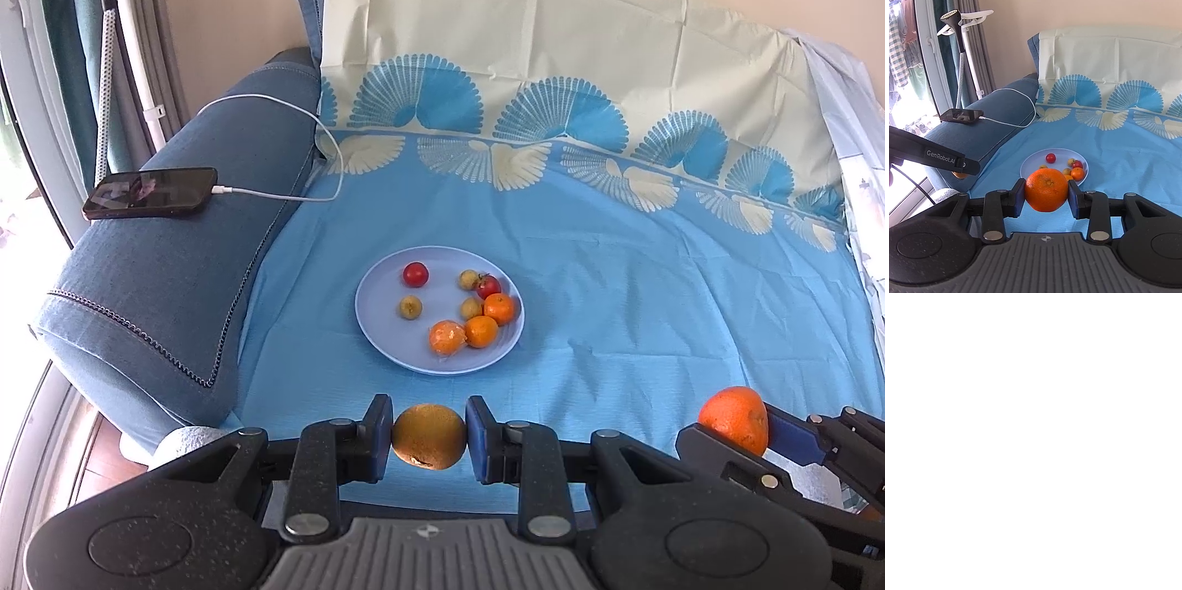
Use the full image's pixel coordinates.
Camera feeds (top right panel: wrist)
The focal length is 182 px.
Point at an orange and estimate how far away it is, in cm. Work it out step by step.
Location: (1046, 189)
Edge pixels: (1046, 168), (1046, 212)
Size in the image = 212 - 168 = 44 px
Physical size ≈ 3.2 cm
Distance = focal length × physical size / size in the image = 182 × 3.2 / 44 = 13.2 cm
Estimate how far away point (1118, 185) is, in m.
0.450
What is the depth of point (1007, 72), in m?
1.175
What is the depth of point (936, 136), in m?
0.476
